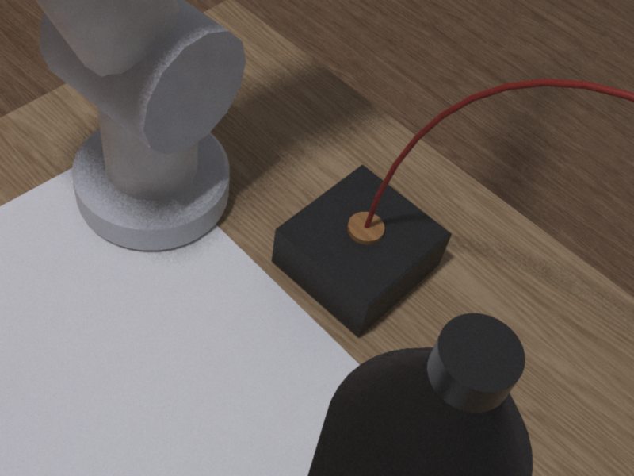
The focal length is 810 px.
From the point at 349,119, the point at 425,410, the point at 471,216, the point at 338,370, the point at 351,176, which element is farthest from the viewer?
the point at 349,119

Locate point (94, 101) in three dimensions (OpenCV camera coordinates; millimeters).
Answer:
(-154, -94, 561)

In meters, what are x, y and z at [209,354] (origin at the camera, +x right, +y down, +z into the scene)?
(-0.080, 0.087, 0.606)

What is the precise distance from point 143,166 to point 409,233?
0.212 metres

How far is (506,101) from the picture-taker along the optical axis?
184.9 cm

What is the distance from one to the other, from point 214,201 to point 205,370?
0.138 m

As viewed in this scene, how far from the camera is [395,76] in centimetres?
185.6

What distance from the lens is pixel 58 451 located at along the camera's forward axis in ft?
1.803

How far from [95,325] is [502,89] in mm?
345

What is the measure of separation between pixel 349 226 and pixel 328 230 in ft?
0.054

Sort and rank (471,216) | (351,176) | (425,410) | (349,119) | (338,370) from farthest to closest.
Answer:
1. (349,119)
2. (471,216)
3. (351,176)
4. (338,370)
5. (425,410)

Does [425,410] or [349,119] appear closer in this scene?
[425,410]

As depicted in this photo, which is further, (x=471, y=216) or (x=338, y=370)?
(x=471, y=216)

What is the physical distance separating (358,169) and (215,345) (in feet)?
0.615

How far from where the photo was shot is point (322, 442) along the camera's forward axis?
0.335m

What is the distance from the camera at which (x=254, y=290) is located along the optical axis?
644 millimetres

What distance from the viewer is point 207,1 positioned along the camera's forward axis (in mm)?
1937

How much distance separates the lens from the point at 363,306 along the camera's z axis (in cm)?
59.8

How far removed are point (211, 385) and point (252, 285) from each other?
0.093 m

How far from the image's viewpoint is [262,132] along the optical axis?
0.750 m

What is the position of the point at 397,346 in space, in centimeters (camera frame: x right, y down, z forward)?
(6.3, 8.4, 63.2)

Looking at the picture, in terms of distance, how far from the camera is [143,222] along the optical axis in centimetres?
62.8
